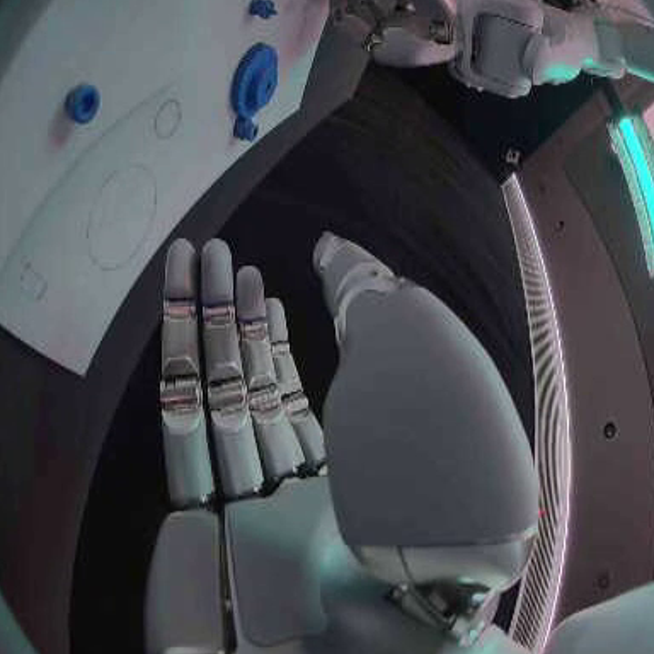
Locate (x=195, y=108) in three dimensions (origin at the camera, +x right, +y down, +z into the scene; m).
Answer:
(-0.105, -0.137, 0.133)

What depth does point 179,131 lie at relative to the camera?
0.439 feet

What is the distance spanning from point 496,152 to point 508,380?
7.591 ft

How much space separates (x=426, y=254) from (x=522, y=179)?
2.11 meters

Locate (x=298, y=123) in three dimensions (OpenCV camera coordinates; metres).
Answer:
(-0.057, -0.312, 0.377)

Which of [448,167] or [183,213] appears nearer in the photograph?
[183,213]

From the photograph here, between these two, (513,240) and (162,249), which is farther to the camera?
(513,240)

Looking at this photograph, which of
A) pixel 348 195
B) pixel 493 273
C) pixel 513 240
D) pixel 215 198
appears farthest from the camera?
pixel 513 240

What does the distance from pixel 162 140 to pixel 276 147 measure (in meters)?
0.28

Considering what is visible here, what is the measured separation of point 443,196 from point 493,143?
1.64 meters

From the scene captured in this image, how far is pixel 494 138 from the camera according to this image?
1859 millimetres

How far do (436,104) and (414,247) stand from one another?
81.19 inches

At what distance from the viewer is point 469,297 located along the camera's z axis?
3.525 ft

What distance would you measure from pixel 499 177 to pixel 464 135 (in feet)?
2.00

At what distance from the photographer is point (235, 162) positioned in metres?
0.26

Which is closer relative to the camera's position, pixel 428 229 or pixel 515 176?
pixel 428 229

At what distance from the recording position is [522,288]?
141.6 cm

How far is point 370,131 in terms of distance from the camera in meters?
1.21

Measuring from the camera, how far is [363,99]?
1.35 metres

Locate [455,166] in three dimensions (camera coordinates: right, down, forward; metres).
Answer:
(1.054, -1.097, 1.564)

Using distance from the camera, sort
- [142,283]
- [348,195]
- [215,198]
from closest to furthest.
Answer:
[142,283] → [215,198] → [348,195]

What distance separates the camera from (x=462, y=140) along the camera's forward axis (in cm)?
191.3

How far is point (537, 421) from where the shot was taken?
0.95 m
